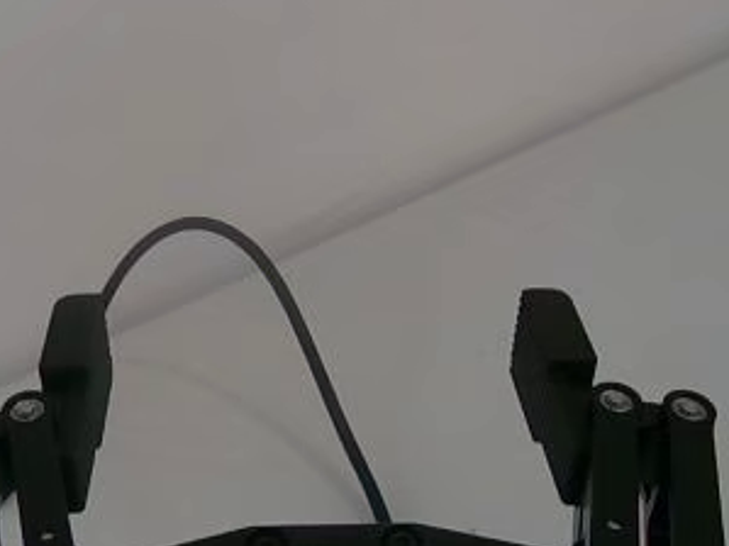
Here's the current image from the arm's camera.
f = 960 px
<question>Say the depth of the spot at (600, 162).</question>
<answer>Estimated at 50.8 cm.</answer>
<question>Say the depth of the spot at (674, 59).</question>
<answer>Estimated at 59.3 cm.</answer>
<question>Say the depth of the spot at (596, 69).</question>
<answer>Estimated at 56.1 cm.</answer>
<question>Say the depth of the spot at (501, 403).</question>
<answer>Estimated at 36.1 cm.</answer>
<question>Say the depth of the spot at (654, 142).</question>
<answer>Estimated at 51.8 cm.</answer>
<question>Say the depth of the spot at (425, 157).</question>
<answer>Estimated at 51.4 cm.</answer>
<question>The spot at (369, 93) is how far from the camera?</question>
<answer>It's about 47.7 cm away.</answer>
<question>distance from the spot at (501, 403) to the spot at (600, 162)?</question>
<answer>The distance is about 19.5 cm.</answer>
